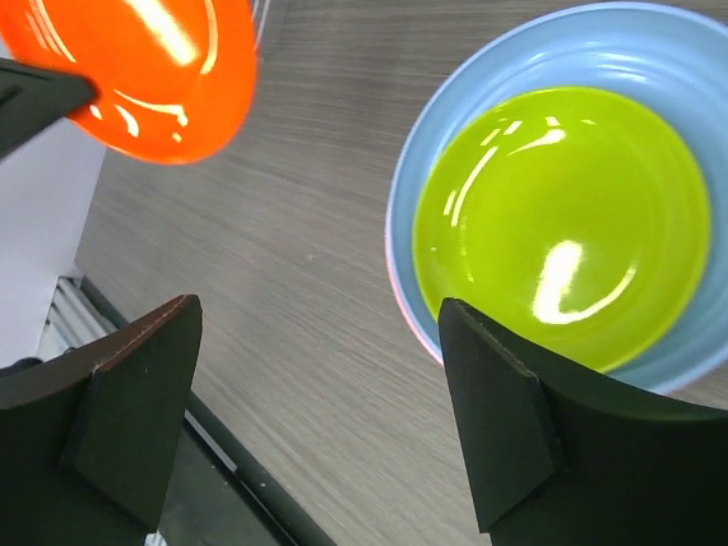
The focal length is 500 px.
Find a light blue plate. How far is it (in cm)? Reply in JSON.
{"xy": [661, 55], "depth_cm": 22.9}
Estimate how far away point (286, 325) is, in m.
0.413
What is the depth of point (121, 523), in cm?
9.3
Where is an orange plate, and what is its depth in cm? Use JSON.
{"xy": [148, 18], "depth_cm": 23.4}
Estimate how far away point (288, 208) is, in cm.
43.2
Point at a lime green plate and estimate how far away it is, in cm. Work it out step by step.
Pixel: (564, 212)
Edge pixels: (431, 173), (704, 264)
Span in the image = sqrt((704 - 431)**2 + (264 - 173)**2) = 288 px
Actual span ~ 14.4 cm
Distance = focal length * actual span / span in the image = 500 * 14.4 / 288 = 25.0 cm
